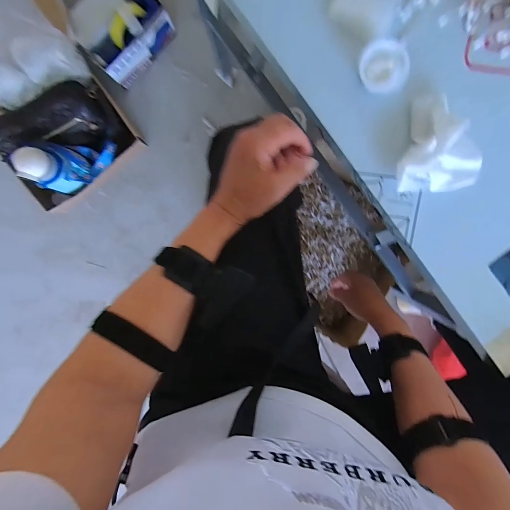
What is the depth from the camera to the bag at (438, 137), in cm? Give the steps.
Edge pixels: (437, 93), (437, 192)
Physical size across the view ≈ 11.7 cm
Size in the image = 192 - 93 = 99 px
Focal length ≈ 290 px
Distance from the camera = focal length · physical size / size in the image = 290 · 11.7 / 99 = 34.3 cm
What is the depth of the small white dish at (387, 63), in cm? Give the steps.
Edge pixels: (384, 38), (384, 94)
Physical size across the view ≈ 6.5 cm
Size in the image = 94 - 38 = 56 px
Distance from the camera = focal length · physical size / size in the image = 290 · 6.5 / 56 = 33.7 cm
